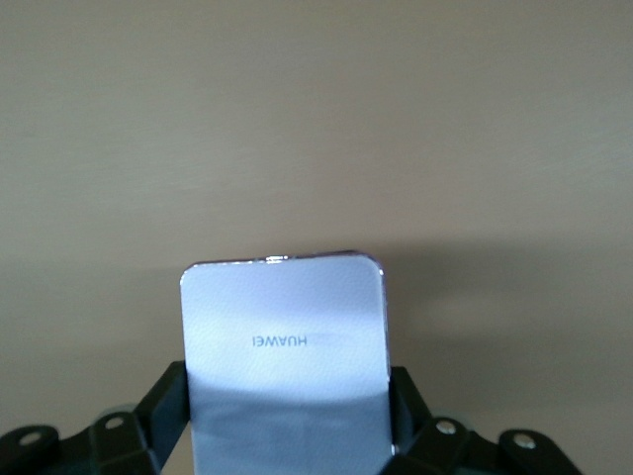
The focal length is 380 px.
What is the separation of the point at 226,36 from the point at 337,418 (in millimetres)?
190

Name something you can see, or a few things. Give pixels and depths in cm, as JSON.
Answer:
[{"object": "phone", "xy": [285, 341], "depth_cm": 13.3}]

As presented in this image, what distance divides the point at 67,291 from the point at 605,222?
11.64 inches

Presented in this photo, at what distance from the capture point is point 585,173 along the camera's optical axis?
203 mm

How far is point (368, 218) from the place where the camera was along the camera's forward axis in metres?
0.205

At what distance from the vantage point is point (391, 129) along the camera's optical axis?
0.202 meters

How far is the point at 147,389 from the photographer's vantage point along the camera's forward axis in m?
0.212

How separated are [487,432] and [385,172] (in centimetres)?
15.6

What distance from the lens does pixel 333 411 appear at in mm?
132

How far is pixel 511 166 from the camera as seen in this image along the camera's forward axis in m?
0.203

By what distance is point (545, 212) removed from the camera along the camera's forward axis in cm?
20.4

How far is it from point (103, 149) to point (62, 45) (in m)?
0.058

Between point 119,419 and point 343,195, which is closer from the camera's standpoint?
point 119,419

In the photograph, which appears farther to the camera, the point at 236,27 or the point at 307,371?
the point at 236,27

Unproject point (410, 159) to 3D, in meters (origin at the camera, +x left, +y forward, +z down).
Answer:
(-0.049, 0.203, -0.042)

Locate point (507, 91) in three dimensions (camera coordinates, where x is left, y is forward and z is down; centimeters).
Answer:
(-10.0, 20.0, -7.8)

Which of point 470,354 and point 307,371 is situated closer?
point 307,371

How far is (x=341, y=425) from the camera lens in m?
0.133
